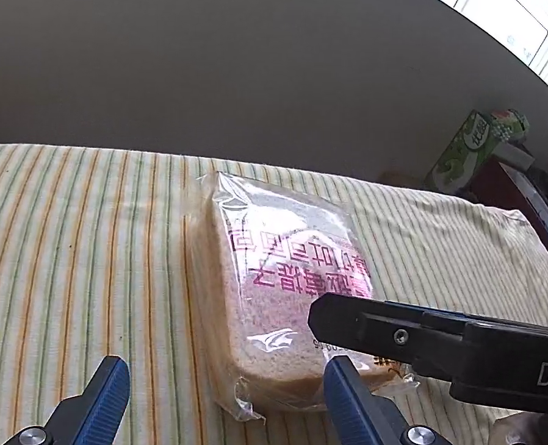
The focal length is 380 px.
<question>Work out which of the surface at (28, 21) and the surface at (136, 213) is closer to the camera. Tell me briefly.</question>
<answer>Should be the surface at (136, 213).</answer>
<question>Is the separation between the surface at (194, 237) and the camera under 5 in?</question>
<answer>Nope.</answer>
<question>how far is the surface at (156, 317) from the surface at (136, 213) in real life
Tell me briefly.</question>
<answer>Looks like 2.5 in.</answer>
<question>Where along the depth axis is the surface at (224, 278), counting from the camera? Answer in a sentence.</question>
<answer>It's about 5.5 in away.</answer>
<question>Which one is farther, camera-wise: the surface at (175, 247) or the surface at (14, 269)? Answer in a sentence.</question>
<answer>The surface at (175, 247) is deeper.</answer>
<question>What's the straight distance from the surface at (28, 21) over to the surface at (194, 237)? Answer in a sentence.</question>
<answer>I'd say 21.1 in.</answer>
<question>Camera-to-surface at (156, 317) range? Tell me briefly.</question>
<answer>Approximately 6.1 in.</answer>
